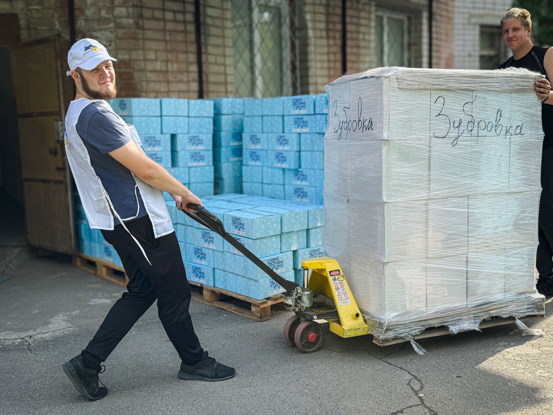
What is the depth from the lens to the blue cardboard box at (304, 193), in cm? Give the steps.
Edges: (284, 192), (323, 196)
Physical span across the line of sight ≈ 39.1 cm
Apparent span = √((323 - 284)² + (196 - 192)²) = 39 px
Focal length ≈ 570 px
Distance = focal length · physical span / apparent span = 570 · 39.1 / 39 = 571.5 cm
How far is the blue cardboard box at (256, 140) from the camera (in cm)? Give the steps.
Edges: (242, 141), (267, 141)
Physical span across the line of sight ≈ 27.1 cm
Apparent span = 267 - 242 = 25 px
Distance = focal length · physical span / apparent span = 570 · 27.1 / 25 = 617.9 cm
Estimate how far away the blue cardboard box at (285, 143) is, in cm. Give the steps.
Edges: (267, 142), (299, 142)
Physical span across the line of sight ≈ 33.0 cm
Apparent span = 299 - 267 = 32 px
Distance = focal length · physical span / apparent span = 570 · 33.0 / 32 = 587.8 cm
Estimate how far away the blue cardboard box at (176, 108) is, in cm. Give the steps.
Edges: (160, 106), (188, 107)
Physical span across the line of sight ≈ 28.9 cm
Apparent span = √((188 - 160)² + (107 - 106)²) = 28 px
Distance = focal length · physical span / apparent span = 570 · 28.9 / 28 = 588.3 cm
